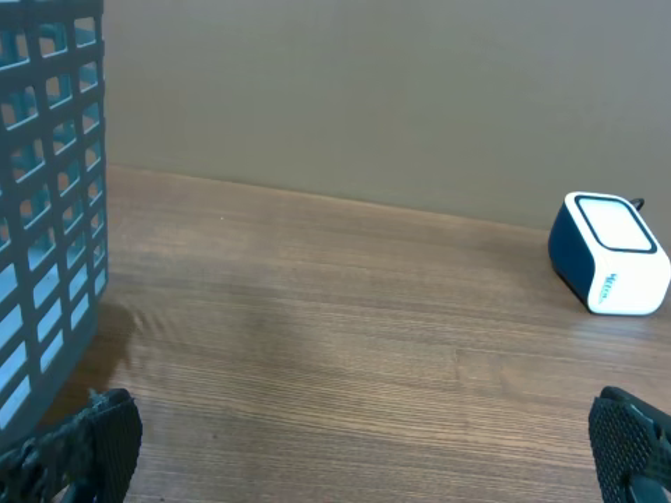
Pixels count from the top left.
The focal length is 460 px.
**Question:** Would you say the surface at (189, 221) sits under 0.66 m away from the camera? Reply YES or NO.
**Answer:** YES

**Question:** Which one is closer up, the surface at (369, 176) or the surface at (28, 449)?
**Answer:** The surface at (28, 449)

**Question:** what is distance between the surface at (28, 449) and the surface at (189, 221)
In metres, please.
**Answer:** 0.475 m

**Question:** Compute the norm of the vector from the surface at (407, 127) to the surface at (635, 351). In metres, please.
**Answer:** 0.357 m

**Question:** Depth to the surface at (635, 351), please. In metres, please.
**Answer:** 0.400 m

